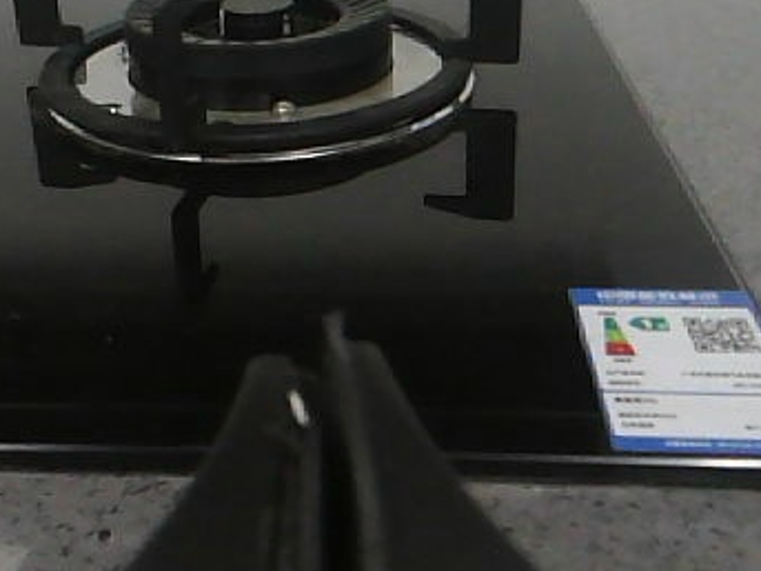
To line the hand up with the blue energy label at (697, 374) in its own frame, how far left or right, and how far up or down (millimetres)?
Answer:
89 millimetres to the right; 70 millimetres down
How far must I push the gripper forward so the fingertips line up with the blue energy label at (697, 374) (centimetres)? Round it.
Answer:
Roughly 12 centimetres
